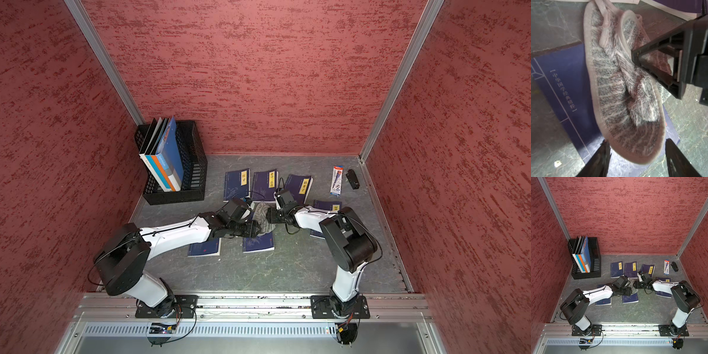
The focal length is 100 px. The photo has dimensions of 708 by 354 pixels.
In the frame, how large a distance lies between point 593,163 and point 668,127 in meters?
0.15

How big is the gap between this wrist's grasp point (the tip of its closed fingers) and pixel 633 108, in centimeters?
4.2

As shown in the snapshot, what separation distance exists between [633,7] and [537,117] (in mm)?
194

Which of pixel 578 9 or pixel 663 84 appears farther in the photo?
pixel 578 9

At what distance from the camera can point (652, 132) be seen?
0.385ft

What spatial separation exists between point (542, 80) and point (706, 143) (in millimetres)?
321

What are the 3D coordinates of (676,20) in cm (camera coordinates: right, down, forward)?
(11.7, -13.1, 18.4)

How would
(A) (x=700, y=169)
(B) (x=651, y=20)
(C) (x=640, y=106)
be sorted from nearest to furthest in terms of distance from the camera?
1. (C) (x=640, y=106)
2. (B) (x=651, y=20)
3. (A) (x=700, y=169)

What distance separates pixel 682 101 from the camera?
0.602 feet

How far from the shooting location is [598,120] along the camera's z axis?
0.402 ft

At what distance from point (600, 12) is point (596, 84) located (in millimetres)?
90

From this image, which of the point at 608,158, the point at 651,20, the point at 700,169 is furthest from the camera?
the point at 700,169

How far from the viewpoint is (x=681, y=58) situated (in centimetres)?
8.4

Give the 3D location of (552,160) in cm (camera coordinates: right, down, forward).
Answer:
(-7.6, 7.8, 13.3)

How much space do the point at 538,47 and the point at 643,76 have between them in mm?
128

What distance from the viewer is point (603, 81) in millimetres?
133

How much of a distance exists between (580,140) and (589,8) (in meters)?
0.16

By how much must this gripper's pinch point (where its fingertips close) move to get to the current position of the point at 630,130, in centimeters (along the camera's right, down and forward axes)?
(-0.4, 0.0, 3.1)

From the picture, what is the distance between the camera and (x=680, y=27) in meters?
0.08

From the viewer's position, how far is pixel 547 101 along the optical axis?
0.13m

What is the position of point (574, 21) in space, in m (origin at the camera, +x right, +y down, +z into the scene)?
(-0.056, -0.081, 0.141)

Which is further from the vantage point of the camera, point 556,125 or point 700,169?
point 700,169

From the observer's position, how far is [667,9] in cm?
17.6

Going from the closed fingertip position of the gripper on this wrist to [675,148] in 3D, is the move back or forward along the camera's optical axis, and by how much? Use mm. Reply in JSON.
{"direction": "back", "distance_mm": 22}

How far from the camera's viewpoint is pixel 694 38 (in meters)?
0.07

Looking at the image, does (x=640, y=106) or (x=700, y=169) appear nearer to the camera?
(x=640, y=106)

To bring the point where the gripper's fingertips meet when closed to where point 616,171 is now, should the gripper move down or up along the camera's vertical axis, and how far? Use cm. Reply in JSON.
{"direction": "down", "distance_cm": 6.3}
